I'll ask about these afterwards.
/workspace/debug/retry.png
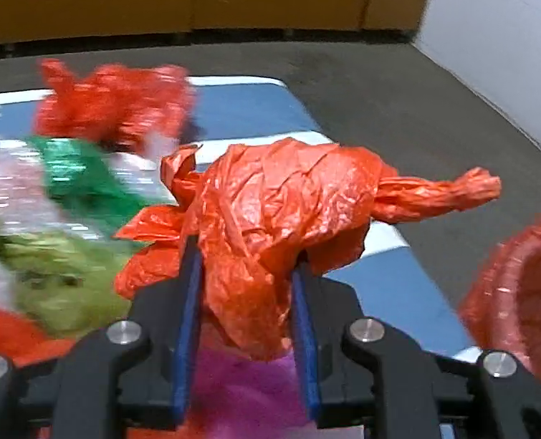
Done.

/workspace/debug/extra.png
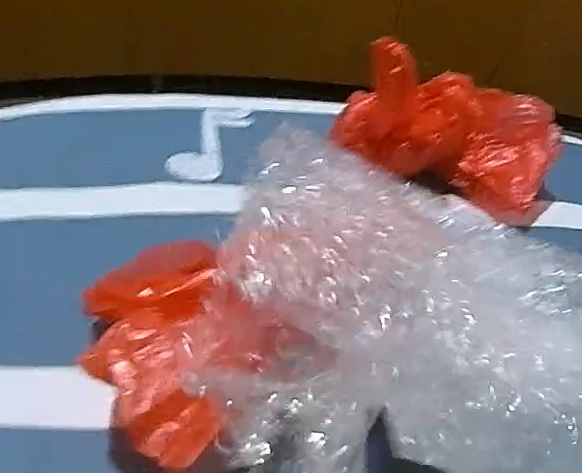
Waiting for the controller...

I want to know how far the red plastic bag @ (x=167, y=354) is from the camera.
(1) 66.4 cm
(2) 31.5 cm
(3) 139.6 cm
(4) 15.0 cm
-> 4
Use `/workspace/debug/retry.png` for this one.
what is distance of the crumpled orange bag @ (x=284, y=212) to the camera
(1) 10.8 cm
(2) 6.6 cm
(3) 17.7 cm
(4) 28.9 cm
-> 1
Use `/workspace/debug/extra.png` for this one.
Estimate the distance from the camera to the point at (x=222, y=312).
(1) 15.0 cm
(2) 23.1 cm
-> 1
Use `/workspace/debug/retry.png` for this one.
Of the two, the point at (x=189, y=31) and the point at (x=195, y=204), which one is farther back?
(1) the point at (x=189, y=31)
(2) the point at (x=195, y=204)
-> 1
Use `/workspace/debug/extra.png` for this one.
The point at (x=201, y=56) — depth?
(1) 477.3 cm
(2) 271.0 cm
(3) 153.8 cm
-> 3
